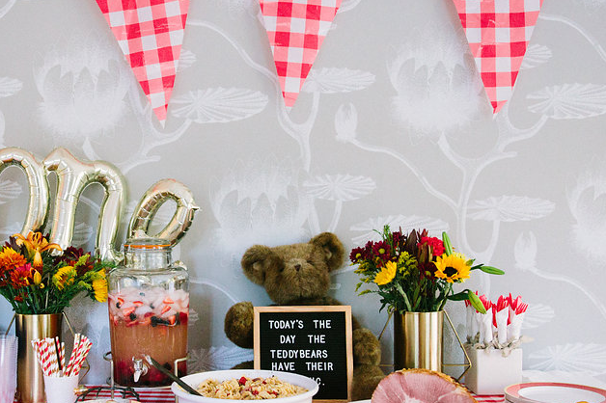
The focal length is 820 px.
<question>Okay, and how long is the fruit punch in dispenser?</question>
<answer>About 0.40 m.</answer>
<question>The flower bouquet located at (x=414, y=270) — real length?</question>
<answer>0.41 m, roughly.</answer>
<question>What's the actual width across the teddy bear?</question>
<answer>Just about 0.45 m.</answer>
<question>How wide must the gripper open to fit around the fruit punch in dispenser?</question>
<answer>Approximately 0.22 m.</answer>
